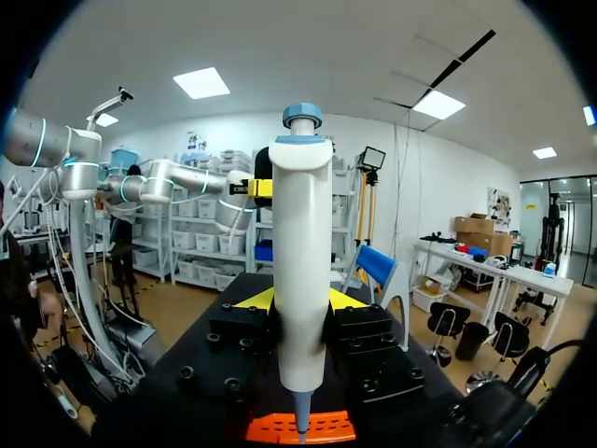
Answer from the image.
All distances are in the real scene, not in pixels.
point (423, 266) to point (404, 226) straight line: 0.79 m
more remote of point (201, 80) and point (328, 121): point (328, 121)
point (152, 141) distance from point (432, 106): 4.60 m
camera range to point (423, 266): 2.76 m
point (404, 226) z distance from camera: 2.77 m
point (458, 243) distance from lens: 1.92 m
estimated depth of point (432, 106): 1.90 m
